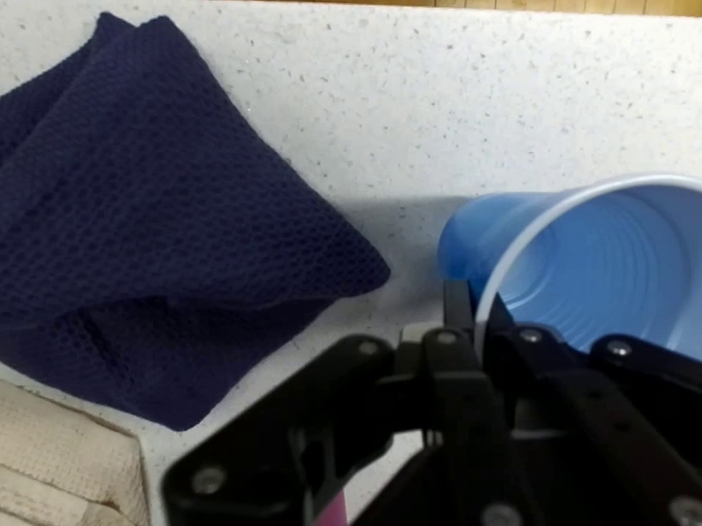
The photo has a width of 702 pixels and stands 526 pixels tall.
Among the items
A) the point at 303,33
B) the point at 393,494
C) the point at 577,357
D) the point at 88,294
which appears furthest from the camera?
the point at 303,33

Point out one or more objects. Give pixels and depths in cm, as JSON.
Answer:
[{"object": "crumpled navy cloth", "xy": [137, 190], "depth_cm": 22.7}]

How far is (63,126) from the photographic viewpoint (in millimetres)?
223

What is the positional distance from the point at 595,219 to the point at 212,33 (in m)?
0.200

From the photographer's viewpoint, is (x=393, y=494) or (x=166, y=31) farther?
(x=166, y=31)

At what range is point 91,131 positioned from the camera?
0.738 feet

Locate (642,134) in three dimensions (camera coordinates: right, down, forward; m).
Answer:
(0.150, -0.067, 0.273)

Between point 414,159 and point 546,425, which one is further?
point 414,159

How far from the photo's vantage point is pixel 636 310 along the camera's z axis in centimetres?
21.1

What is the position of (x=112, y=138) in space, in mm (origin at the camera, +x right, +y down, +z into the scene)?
(-99, -52, 227)

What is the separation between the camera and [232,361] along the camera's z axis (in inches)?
11.33

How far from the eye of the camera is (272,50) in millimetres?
267

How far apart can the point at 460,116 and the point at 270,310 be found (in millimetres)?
141

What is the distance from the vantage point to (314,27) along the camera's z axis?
0.864 feet

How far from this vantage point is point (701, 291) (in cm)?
18.6

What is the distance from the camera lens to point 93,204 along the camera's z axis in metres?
0.222

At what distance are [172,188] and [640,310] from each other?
0.199 metres
